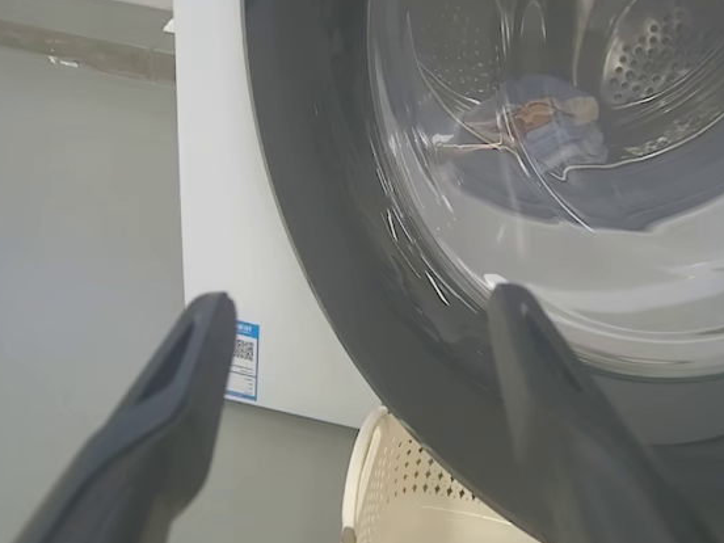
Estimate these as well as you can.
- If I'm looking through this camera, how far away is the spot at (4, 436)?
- 630 mm
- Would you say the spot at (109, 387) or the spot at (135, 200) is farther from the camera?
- the spot at (135, 200)
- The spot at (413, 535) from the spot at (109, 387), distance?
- 339 mm
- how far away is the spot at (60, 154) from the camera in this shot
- 989 mm
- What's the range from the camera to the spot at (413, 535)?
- 611 mm
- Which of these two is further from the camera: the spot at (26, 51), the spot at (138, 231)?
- the spot at (26, 51)
